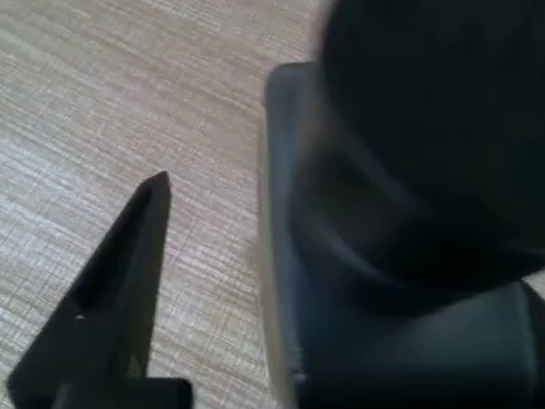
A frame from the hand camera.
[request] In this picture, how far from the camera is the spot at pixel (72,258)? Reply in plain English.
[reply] Depth: 15.6 centimeters.
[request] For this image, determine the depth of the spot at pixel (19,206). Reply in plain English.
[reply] It's roughly 15.9 centimeters from the lens.
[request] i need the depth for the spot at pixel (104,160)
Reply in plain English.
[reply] The camera is 17.4 centimeters from the spot at pixel (104,160).
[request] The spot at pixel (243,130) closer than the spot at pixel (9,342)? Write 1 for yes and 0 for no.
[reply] 0
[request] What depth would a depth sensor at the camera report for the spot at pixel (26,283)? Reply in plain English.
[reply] I'd say 14.9 centimeters.
